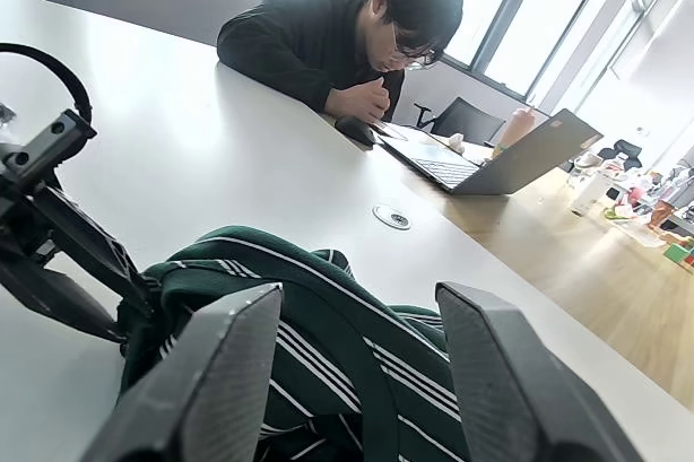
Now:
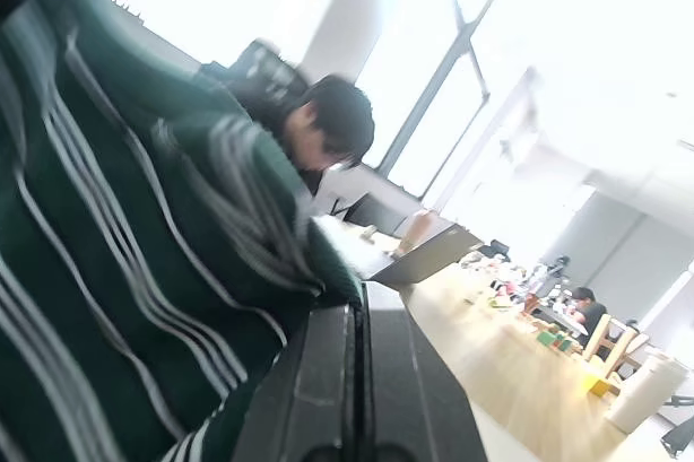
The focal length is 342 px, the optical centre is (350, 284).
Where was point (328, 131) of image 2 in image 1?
[401, 22]
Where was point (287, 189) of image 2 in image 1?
moved
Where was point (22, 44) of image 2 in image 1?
out of view
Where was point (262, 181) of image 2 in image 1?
moved
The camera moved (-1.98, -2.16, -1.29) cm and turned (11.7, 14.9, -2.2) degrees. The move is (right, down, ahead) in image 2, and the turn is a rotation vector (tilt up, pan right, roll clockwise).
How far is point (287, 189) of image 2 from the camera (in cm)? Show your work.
Match in image 1: it moved, so can't triangulate
Depth by eye ≈ 8.3 cm
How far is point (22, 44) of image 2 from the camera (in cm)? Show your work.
Match in image 1: out of view, so can't triangulate
Depth by eye ≈ 11.1 cm
